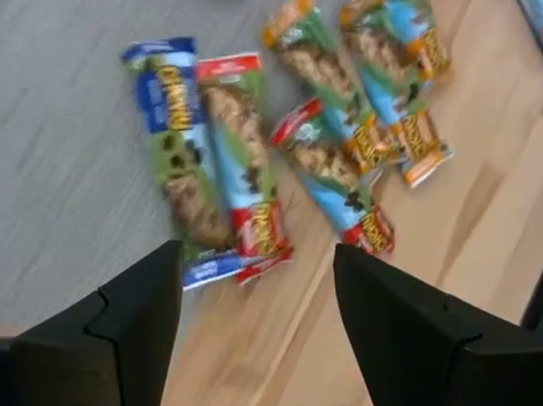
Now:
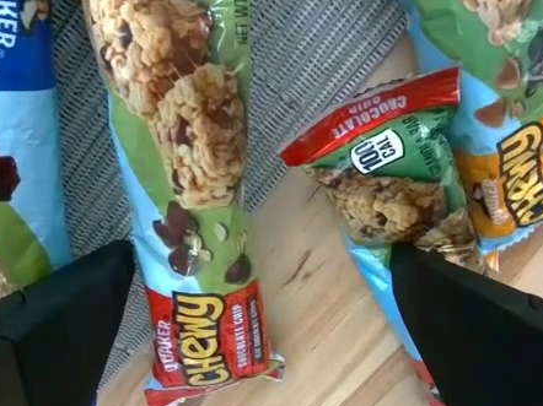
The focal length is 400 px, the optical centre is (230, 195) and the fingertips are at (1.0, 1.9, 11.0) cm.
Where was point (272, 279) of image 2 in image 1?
[283, 205]
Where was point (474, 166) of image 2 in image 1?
[348, 145]
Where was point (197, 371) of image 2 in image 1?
[264, 244]
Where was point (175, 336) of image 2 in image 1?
[252, 227]
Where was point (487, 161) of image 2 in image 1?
[352, 141]
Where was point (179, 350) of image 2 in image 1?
[255, 234]
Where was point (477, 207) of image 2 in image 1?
[355, 163]
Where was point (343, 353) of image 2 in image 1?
[317, 247]
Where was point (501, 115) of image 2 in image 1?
[351, 122]
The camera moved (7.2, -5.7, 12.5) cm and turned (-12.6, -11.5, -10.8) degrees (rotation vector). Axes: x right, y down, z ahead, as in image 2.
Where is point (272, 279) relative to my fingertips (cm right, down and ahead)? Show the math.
Match in image 1: (283, 205)
Lens distortion: small
With the camera's turn undone = (283, 205) rotated by (12.6, 11.5, 10.8) degrees = (375, 133)
Shift in y = 133 - 279 = -146 px
Pixels from centre = 133 - 195 = -62 px
Depth = (focal length × move down - pixels from centre × move ahead) / shift = (400 × (-5.7) - (-62) × 12.5) / (-146) = (-2280 - (-775)) / (-146) = -1505 / (-146) = 10.3 cm
Right of the camera = (x - centre x) × depth / focal length = (272 - 230) × 10.3 / 400 = 1.1 cm
Down from the camera = (y - centre y) × depth / focal length = (279 - 195) × 10.3 / 400 = 2.2 cm
From the fingertips = (right, down, depth) - fingertips = (1.1, 2.2, 10.3) - (1.0, 1.9, 11.0) = (0.1, 0.3, -0.7) cm
Between the fingers? yes
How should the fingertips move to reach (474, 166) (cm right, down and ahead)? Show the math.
Match in image 1: (348, 145)
Lens distortion: small
With the camera's turn undone = (348, 145) rotated by (12.6, 11.5, 10.8) degrees = (468, 78)
Shift in y = 78 - 166 = -88 px
Pixels from centre = 78 - 195 = -117 px
Depth = (focal length × move down - pixels from centre × move ahead) / shift = (400 × (-5.7) - (-117) × 12.5) / (-88) = (-2280 - (-1462.5)) / (-88) = -817.5 / (-88) = 9.3 cm
Right of the camera = (x - centre x) × depth / focal length = (474 - 230) × 9.3 / 400 = 5.7 cm
Down from the camera = (y - centre y) × depth / focal length = (166 - 195) × 9.3 / 400 = -0.7 cm
From the fingertips = (right, down, depth) - fingertips = (5.7, -0.7, 9.3) - (1.0, 1.9, 11.0) = (4.7, -2.6, -1.7) cm
Between the fingers? no
